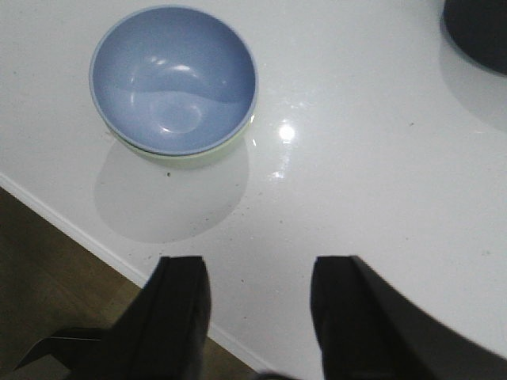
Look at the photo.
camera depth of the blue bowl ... 0.375m.
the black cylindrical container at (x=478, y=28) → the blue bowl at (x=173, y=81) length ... 0.313m.
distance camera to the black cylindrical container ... 0.401m.
